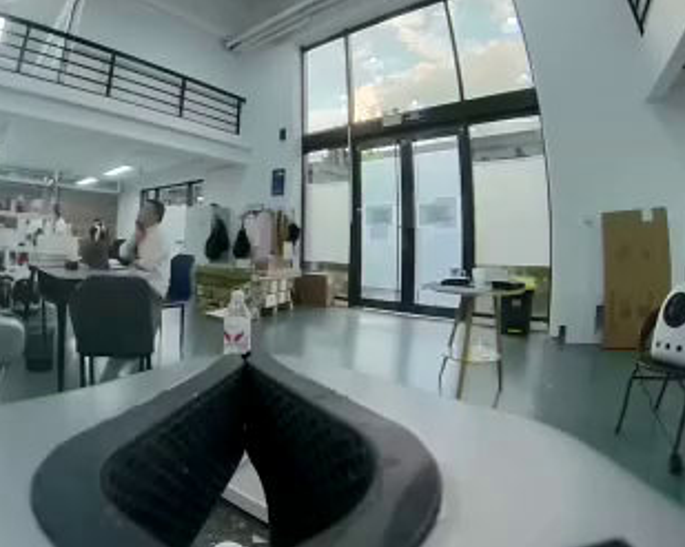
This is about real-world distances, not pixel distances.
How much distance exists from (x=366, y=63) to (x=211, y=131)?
2.541 m

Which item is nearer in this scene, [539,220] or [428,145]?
[539,220]

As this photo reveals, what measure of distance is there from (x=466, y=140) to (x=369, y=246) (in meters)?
1.842

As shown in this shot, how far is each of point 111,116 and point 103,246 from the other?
2.482 meters

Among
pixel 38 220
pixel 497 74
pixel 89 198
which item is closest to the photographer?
pixel 38 220

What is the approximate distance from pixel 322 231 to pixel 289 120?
175.7 centimetres

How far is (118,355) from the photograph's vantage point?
4.368 feet

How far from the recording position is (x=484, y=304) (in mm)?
3971

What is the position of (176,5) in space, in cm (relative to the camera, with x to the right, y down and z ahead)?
(-227.5, -392.5, 347.2)

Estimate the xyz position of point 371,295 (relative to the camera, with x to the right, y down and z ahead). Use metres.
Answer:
(0.389, 0.299, 4.724)

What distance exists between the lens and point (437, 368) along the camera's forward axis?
9.124 ft

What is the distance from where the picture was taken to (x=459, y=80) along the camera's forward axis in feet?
12.583

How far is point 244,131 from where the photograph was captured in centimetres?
500.1

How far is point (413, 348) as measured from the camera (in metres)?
3.225

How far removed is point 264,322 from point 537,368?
269.7cm

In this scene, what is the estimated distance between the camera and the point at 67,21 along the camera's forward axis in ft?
9.043

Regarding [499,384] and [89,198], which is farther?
[89,198]

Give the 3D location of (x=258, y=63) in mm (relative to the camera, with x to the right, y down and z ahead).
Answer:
(-1278, -3521, 4775)

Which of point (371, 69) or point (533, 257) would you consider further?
point (371, 69)

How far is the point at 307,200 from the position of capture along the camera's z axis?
16.666 ft

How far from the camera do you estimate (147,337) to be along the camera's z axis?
1394 mm

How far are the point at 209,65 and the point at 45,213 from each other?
343.8 cm

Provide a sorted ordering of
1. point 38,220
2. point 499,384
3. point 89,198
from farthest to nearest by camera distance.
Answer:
point 89,198 > point 38,220 > point 499,384
